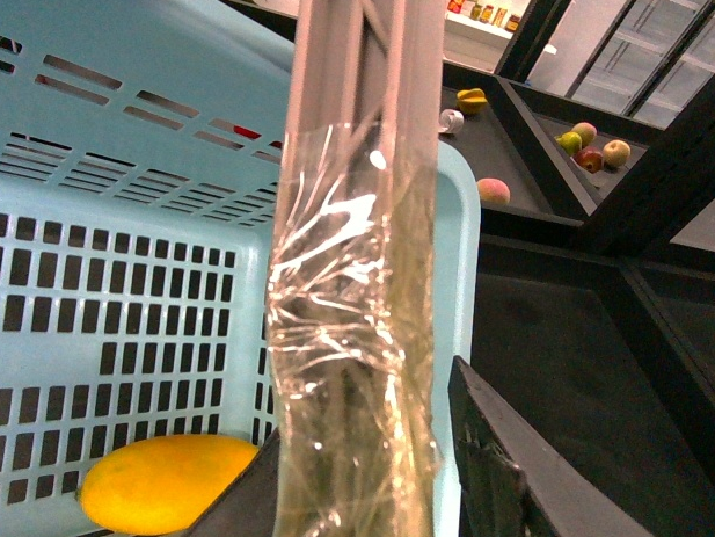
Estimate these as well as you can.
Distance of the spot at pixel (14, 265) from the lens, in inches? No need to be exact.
The spot at pixel (14, 265) sits about 11in away.
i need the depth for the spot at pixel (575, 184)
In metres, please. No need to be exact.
Looks like 1.15m.
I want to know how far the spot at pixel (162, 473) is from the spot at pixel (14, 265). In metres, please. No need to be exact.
Best guess: 0.15m.
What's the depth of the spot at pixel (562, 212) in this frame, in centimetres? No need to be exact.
It's 112cm away.
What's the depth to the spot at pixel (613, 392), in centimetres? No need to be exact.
About 73cm.
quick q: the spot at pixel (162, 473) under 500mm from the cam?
yes
